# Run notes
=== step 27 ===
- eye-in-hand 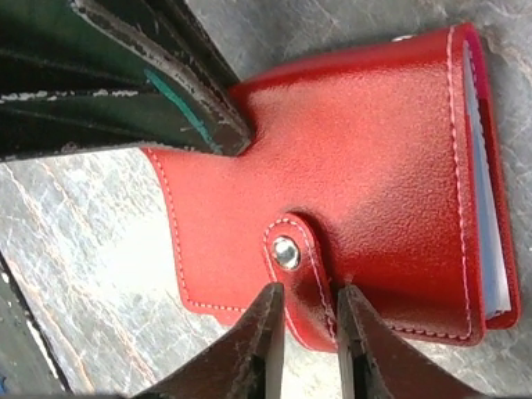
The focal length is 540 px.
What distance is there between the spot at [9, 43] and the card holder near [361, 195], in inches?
3.3 inches
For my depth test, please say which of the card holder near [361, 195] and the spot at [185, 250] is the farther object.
the spot at [185, 250]
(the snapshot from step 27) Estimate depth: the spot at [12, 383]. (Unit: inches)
11.9 inches
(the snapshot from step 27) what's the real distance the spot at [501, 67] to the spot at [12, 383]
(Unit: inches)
11.6 inches
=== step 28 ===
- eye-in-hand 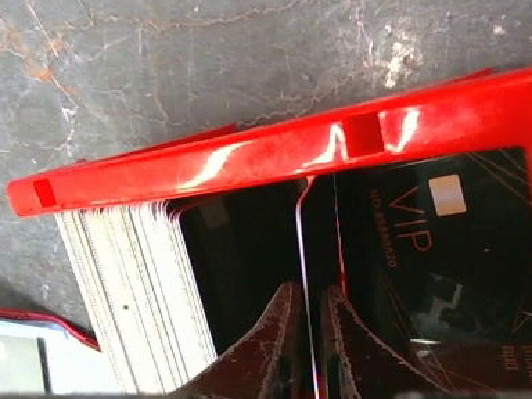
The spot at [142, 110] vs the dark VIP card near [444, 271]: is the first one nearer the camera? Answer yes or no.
no
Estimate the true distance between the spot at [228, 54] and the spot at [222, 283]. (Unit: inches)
3.2 inches
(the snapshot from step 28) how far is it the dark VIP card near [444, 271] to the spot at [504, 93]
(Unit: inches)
3.8 inches
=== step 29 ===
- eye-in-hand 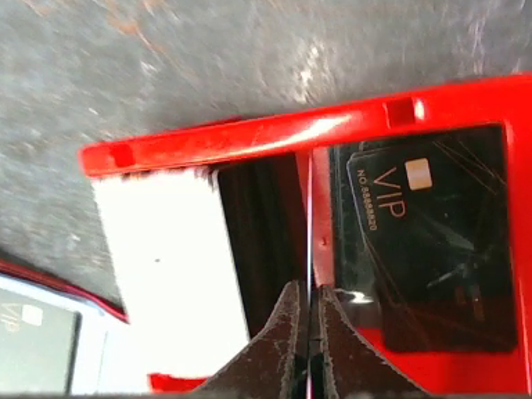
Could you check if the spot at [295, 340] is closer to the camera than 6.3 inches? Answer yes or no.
yes
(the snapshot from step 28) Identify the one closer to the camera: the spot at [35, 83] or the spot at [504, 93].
the spot at [504, 93]
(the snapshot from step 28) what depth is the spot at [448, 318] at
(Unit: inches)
6.6 inches
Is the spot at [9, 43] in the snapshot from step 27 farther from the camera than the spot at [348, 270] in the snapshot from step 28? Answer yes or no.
no
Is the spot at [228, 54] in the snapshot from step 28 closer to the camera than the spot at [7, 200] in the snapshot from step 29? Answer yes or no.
yes
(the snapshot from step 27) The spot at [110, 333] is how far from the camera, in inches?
9.5 inches
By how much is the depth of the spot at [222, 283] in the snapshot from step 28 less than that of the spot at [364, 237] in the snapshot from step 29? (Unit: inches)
1.6 inches
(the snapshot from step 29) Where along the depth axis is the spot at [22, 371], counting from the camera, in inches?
12.7 inches
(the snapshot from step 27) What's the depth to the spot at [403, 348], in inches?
3.7 inches
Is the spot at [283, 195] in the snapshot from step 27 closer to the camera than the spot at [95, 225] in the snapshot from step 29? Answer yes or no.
yes
